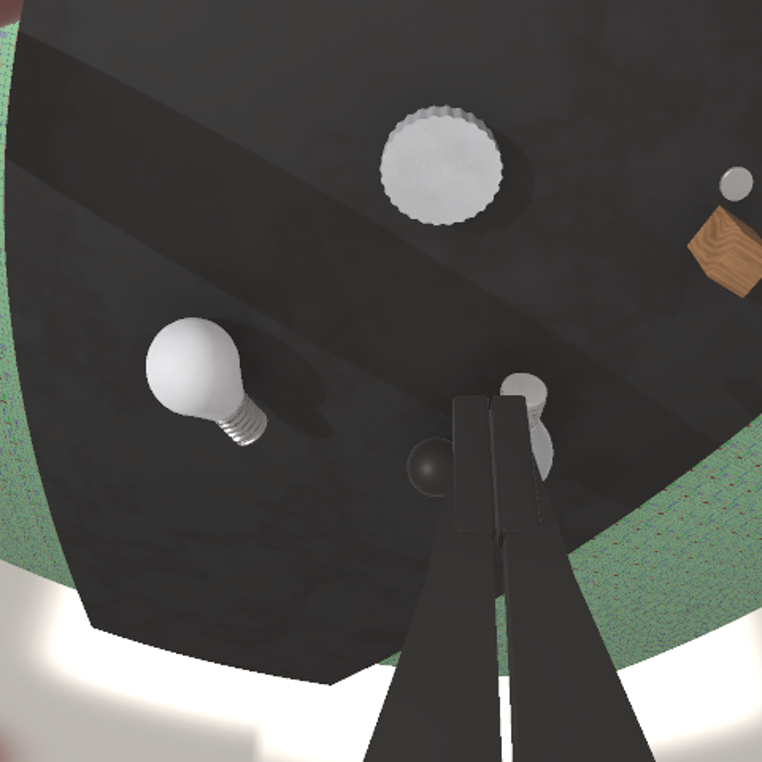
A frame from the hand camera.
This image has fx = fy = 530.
Operator: How far is the coin at (735, 183) displaced sideways from the gripper fingers (inches)? Answer in a sentence.
Robot: To line the gripper up with the coin at (735, 183), it needs to move 5.2 inches right.
Operator: How far is the cap at (442, 165) displaced sideways from the gripper fingers (inches)? Answer in a sentence.
Robot: To line the gripper up with the cap at (442, 165), it needs to move 0.5 inches left.
Operator: How far is the bulb at (203, 378) displaced sideways from the gripper fingers (inches)? Answer in a sentence.
Robot: To line the gripper up with the bulb at (203, 378), it needs to move 5.3 inches left.
Operator: How far is the block at (731, 253) displaced sideways from the gripper fingers (inches)? Answer in a sentence.
Robot: To line the gripper up with the block at (731, 253), it needs to move 4.9 inches right.
Operator: How far is pixel (13, 243) displaced sideways from the gripper fingers (inches)? Answer in a sentence.
Robot: To line the gripper up with pixel (13, 243), it needs to move 10.5 inches left.
Operator: How far is pixel (384, 30) displaced sideways from the gripper fingers (inches)? Answer in a sentence.
Robot: To line the gripper up with pixel (384, 30), it needs to move 1.4 inches left.
